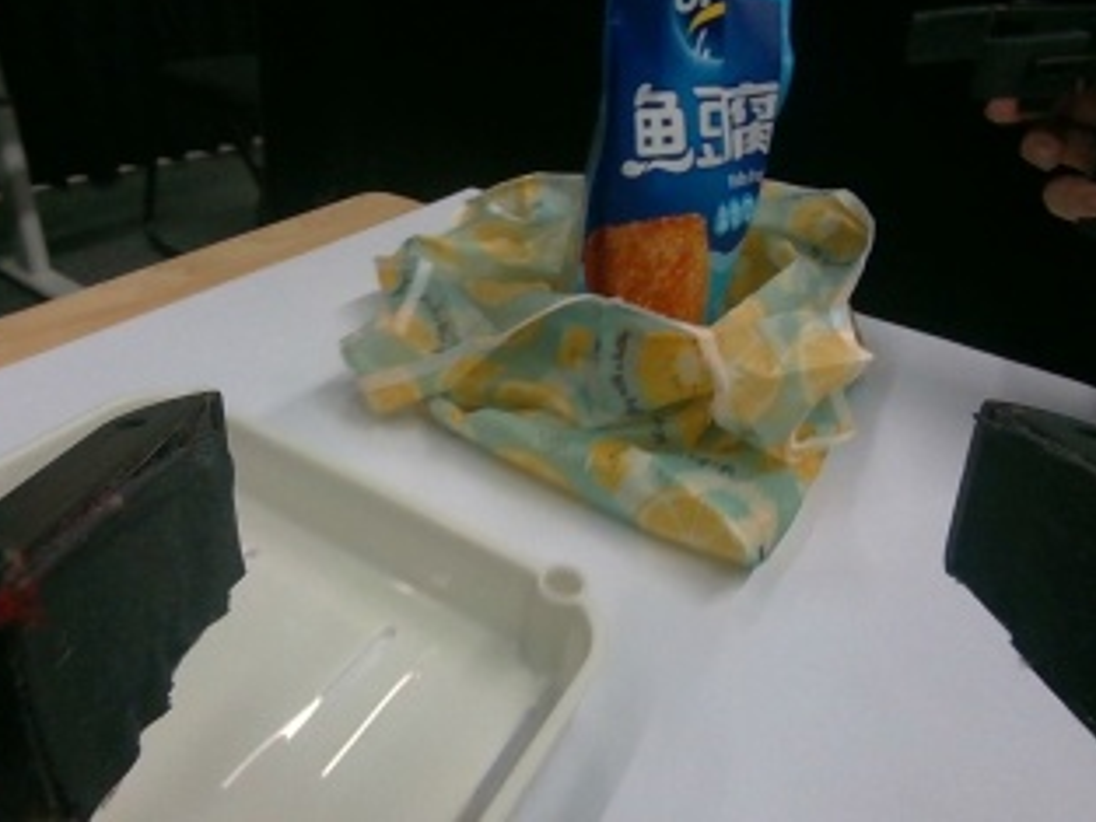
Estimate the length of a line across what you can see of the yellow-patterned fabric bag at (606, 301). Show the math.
Real span ≈ 25.5 cm
Edge pixels: (445, 231), (847, 406)
Apparent span = √((847 - 445)² + (406 - 231)²) = 438 px
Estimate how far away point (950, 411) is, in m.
0.45
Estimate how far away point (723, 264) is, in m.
0.39
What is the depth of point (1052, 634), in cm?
7.9
